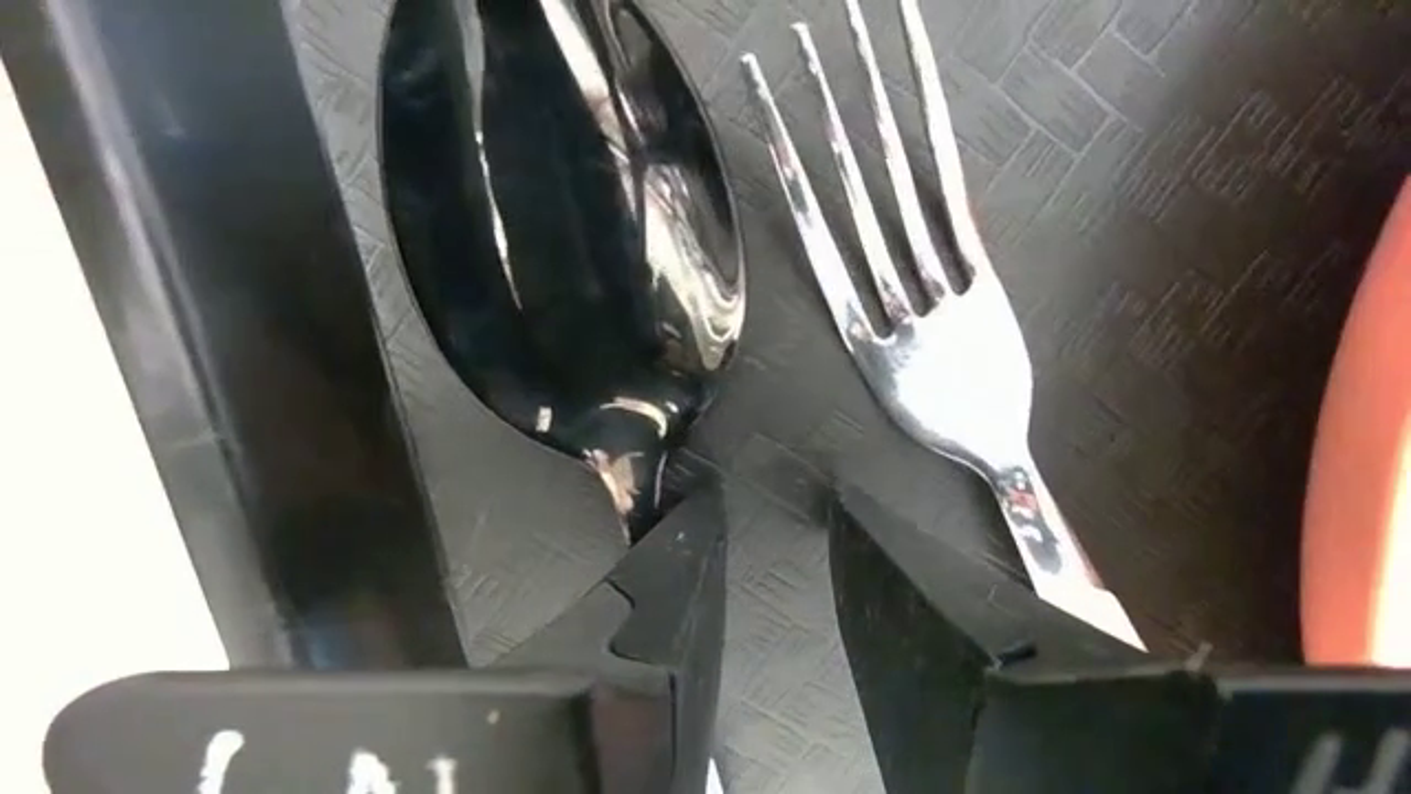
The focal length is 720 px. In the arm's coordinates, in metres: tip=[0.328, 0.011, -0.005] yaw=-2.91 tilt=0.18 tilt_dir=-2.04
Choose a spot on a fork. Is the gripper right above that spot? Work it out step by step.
Fork: pixel (942, 356)
Going straight down, the gripper lands at: (774, 523)
Gap right in the picture ≈ 0.025 m
Gap up in the picture ≈ 0.026 m
Picture right, in the arm's axes = (cos(yaw), sin(yaw)) = (cos(-2.91), sin(-2.91)) = (-0.973, -0.230)
Picture up, in the arm's axes = (-sin(yaw), cos(yaw)) = (0.230, -0.973)
Move = gap right × picture right + gap up × picture up = 0.025 × (-0.973, -0.230) + 0.026 × (0.230, -0.973) = (-0.018, -0.031) m
New position = tip + move = (0.328, 0.011) + (-0.018, -0.031) = (0.310, -0.020) m
Distance to move = √((-0.018)² + (-0.031)²) = 0.036 m
Lined up (within 0.02 m)? 0.036 ≥ 0.02, so no
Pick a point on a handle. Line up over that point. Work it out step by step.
Handle: pixel (1061, 572)
Going straight down, the gripper lands at: (774, 523)
Gap right in the picture ≈ 0.046 m
Gap up in the picture ≈ -0.009 m
Picture right, in the arm's axes = (cos(yaw), sin(yaw)) = (cos(-2.91), sin(-2.91)) = (-0.973, -0.230)
Picture up, in the arm's axes = (-sin(yaw), cos(yaw)) = (0.230, -0.973)
Move = gap right × picture right + gap up × picture up = 0.046 × (-0.973, -0.230) + (-0.009) × (0.230, -0.973) = (-0.047, -0.002) m
New position = tip + move = (0.328, 0.011) + (-0.047, -0.002) = (0.281, 0.009) m
Distance to move = √((-0.047)² + (-0.002)²) = 0.047 m
Lined up before moving (within 0.02 m)? 0.047 ≥ 0.02, so no
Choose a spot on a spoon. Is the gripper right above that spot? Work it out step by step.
Spoon: pixel (561, 186)
Going straight down, the gripper lands at: (774, 523)
Gap right in the picture ≈ -0.029 m
Gap up in the picture ≈ 0.050 m
Picture right, in the arm's axes = (cos(yaw), sin(yaw)) = (cos(-2.91), sin(-2.91)) = (-0.973, -0.230)
Picture up, in the arm's axes = (-sin(yaw), cos(yaw)) = (0.230, -0.973)
Move = gap right × picture right + gap up × picture up = -0.029 × (-0.973, -0.230) + 0.050 × (0.230, -0.973) = (0.040, -0.042) m
New position = tip + move = (0.328, 0.011) + (0.040, -0.042) = (0.368, -0.031) m
Distance to move = √(0.040² + (-0.042)²) = 0.058 m
Lined up (within 0.02 m)? 0.058 ≥ 0.02, so no
